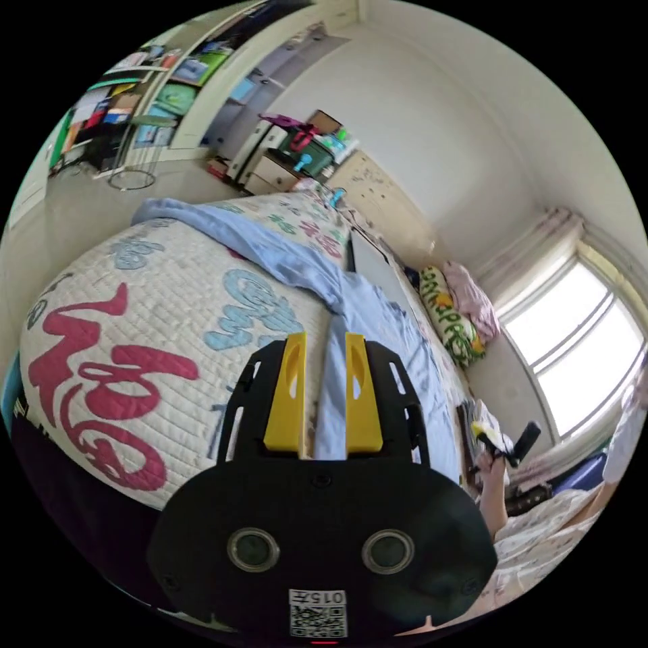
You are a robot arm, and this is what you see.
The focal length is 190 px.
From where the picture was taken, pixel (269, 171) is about 5.5 feet away.
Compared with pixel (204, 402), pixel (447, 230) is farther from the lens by 7.3 feet.
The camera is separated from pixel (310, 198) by 4.7 feet.
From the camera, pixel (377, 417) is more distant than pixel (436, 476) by 0.1 feet.
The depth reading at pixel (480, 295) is 5.9 feet.
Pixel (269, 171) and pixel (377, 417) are 8.3 feet apart.
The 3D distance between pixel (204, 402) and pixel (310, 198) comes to 5.7 feet.
